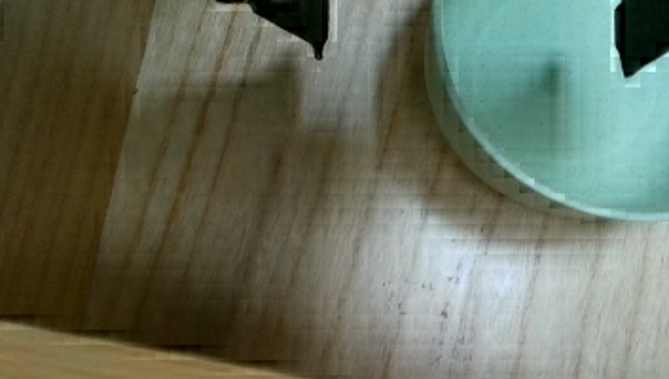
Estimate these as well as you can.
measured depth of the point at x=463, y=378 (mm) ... 203
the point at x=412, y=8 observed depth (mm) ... 218
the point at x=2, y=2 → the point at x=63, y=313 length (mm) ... 100
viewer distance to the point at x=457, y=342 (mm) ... 205
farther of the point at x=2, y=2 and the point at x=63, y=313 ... point at x=63, y=313
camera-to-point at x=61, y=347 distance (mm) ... 106
